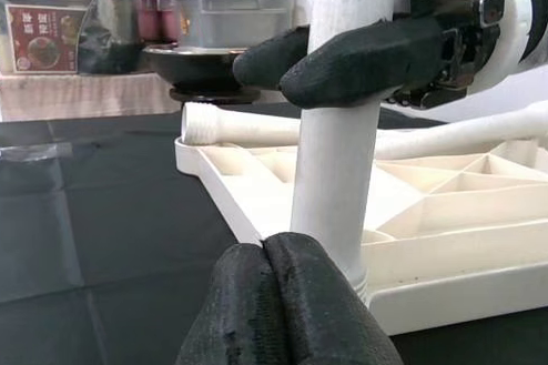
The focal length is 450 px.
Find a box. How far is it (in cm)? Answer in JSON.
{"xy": [36, 8], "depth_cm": 113.2}
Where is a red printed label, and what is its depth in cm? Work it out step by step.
Position in the image: (42, 30)
Opposite edges: (42, 72), (46, 7)
Size in pixels = sqrt((46 - 42)^2 + (72 - 7)^2) = 65 px
Real size: about 16.2 cm
Distance = focal length * real size / size in pixels = 450 * 16.2 / 65 = 112.2 cm
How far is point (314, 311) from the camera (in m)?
0.07
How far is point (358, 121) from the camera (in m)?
0.20
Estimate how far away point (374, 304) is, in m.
0.25
